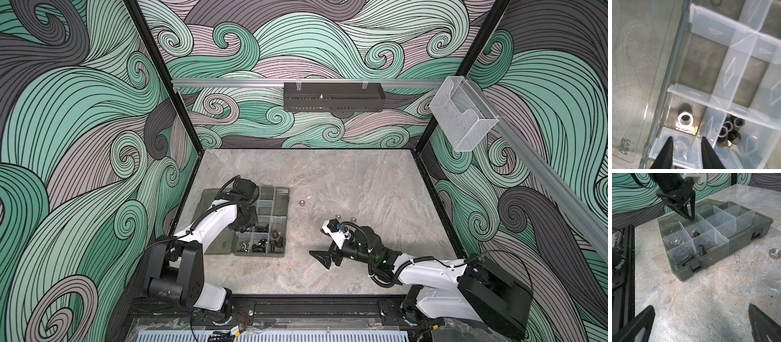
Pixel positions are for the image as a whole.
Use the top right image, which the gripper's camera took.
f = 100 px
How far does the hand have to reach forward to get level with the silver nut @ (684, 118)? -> 56 mm.
